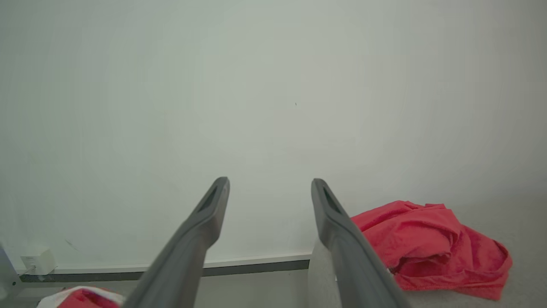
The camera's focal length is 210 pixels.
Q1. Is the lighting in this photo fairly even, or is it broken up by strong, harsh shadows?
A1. The lighting is fairly even, without strong, harsh shadows.

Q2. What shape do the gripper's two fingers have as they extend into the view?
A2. They are long and narrow, with rounded tips.

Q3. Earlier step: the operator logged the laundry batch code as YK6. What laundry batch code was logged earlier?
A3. YK6

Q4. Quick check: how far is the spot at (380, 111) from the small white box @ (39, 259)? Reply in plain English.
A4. It comes to 129.5 centimeters.

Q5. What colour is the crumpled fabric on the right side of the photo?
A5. Pinkish red

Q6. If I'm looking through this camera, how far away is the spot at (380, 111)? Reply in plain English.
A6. The depth is 61.1 centimeters.

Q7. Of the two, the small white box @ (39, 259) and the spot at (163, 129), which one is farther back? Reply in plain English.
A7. Farther: the small white box @ (39, 259)

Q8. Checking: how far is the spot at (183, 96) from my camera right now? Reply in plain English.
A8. About 60.5 centimeters.

